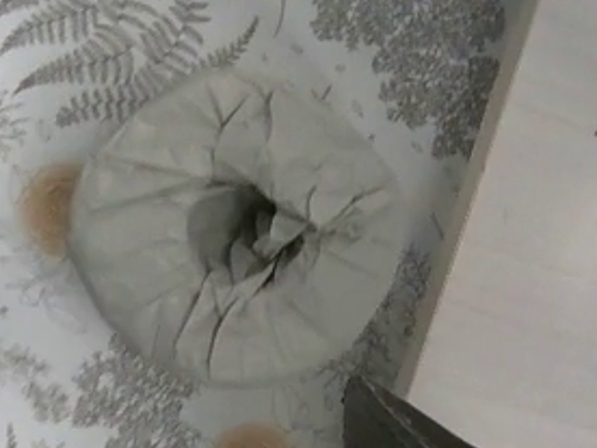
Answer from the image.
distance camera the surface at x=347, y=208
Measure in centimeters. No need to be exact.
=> 27 cm
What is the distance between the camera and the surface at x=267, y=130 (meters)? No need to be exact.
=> 0.26 m
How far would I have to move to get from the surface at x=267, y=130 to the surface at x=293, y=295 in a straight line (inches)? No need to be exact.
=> 2 in
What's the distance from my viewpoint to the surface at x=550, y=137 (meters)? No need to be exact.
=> 0.35 m
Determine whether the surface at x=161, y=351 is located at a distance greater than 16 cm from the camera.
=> yep
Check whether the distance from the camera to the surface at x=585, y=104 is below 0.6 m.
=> yep
